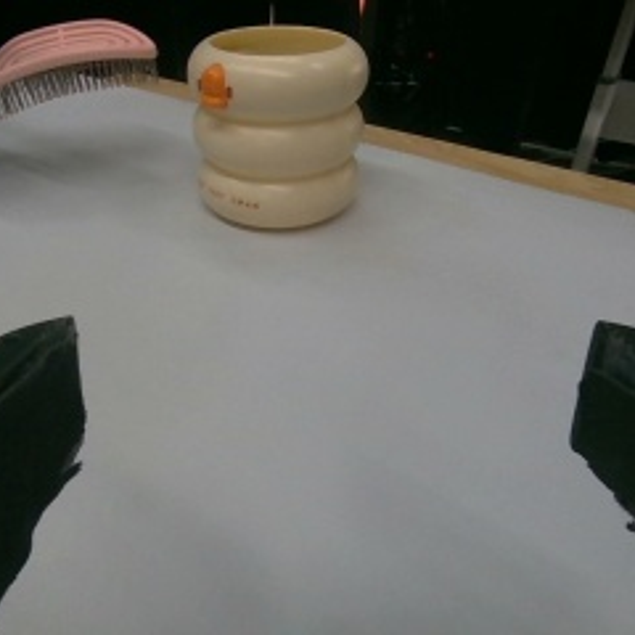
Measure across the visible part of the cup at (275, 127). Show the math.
Physical size ~ 9.5 cm
Edges: (194, 127), (361, 127)
Apparent size = 361 - 194 = 167 px
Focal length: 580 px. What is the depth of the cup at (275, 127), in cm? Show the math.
Distance from the camera = focal length * physical size / apparent size = 580 * 9.5 / 167 = 33.0 cm
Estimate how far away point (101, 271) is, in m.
0.314
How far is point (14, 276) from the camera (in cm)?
31.2
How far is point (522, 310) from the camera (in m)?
0.280
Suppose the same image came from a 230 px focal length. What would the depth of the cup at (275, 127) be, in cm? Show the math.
Distance from the camera = focal length * physical size / apparent size = 230 * 9.5 / 167 = 13.1 cm
